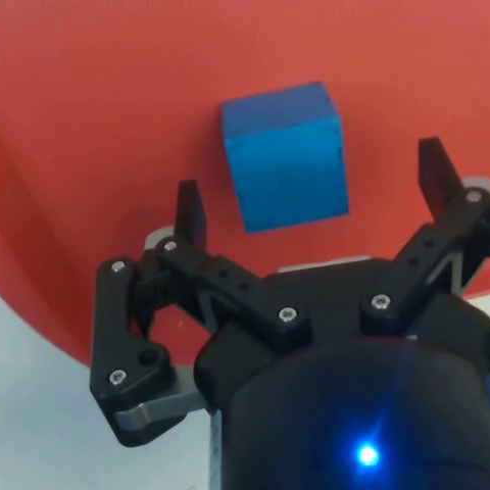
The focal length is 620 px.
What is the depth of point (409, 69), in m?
0.30
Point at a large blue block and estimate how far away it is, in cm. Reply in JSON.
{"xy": [285, 156], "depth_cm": 26.2}
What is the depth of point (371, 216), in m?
0.34
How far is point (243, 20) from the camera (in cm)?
28.4
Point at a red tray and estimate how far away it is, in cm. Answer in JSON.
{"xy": [46, 123], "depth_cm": 30.9}
